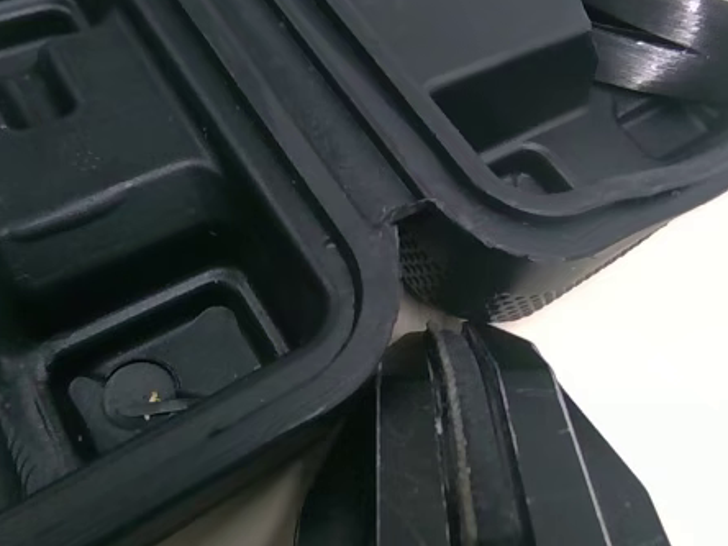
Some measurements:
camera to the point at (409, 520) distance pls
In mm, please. It's roughly 59 mm from the lens.
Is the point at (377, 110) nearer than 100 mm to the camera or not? yes
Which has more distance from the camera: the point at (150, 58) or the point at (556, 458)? My answer is the point at (150, 58).
